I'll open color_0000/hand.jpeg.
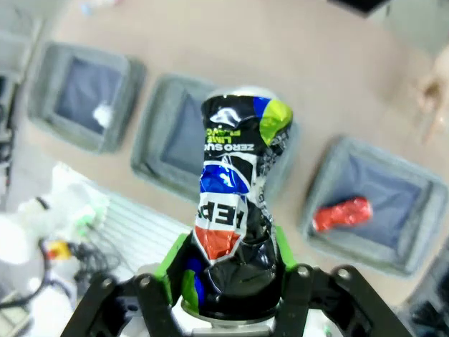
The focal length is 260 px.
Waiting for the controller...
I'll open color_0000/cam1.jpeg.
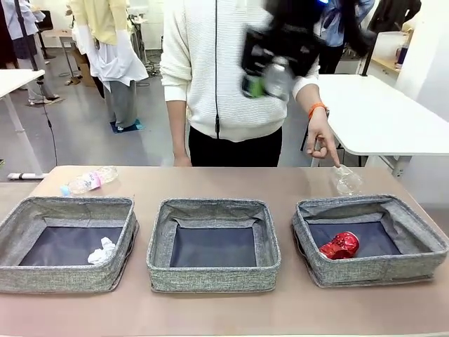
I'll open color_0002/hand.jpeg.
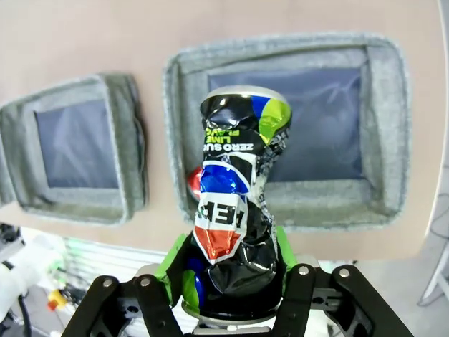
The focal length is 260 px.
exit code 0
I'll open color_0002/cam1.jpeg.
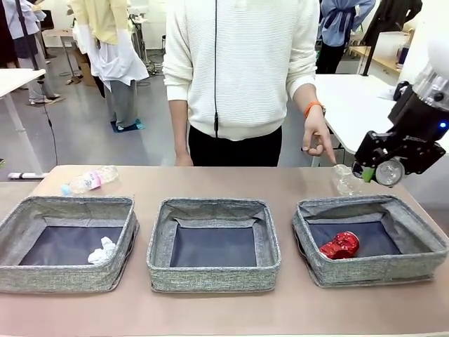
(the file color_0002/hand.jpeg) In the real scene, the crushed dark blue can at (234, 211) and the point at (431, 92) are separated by 0.38 m, point to point.
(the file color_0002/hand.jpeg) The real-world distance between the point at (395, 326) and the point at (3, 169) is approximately 0.65 m.
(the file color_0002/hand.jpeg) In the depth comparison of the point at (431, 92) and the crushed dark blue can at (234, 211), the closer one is the crushed dark blue can at (234, 211).
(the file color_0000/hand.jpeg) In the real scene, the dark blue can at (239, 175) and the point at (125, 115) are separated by 0.50 m, point to point.
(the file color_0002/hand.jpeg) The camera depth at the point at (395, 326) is 0.07 m.
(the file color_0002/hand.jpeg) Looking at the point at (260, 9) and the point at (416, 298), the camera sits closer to the point at (260, 9).
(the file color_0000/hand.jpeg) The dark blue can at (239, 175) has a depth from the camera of 0.11 m.
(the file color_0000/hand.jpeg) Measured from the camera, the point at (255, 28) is 0.50 m away.
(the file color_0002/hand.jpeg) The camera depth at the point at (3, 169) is 0.42 m.
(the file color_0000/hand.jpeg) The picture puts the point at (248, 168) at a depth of 0.11 m.
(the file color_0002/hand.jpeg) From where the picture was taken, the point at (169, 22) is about 0.34 m away.
